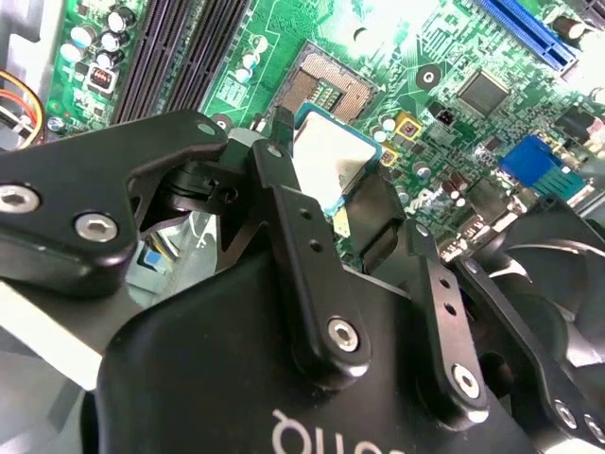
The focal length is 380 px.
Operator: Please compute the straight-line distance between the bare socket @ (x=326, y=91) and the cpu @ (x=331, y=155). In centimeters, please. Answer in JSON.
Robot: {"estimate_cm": 4.5}
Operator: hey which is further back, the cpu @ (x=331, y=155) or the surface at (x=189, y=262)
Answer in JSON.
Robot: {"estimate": "surface at (x=189, y=262)"}
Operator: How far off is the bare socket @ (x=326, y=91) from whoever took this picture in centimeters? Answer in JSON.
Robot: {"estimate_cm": 18.0}
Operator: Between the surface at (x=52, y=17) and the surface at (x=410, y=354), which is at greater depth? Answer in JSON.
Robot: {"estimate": "surface at (x=52, y=17)"}
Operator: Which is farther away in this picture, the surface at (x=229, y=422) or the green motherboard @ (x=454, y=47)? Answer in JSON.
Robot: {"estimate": "green motherboard @ (x=454, y=47)"}
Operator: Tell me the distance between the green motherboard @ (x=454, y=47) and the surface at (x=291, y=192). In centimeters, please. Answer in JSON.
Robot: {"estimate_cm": 12.9}
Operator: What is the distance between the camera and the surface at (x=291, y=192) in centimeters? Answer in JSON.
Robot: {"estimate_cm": 9.6}
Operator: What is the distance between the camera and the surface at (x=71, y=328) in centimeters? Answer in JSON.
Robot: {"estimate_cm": 6.0}
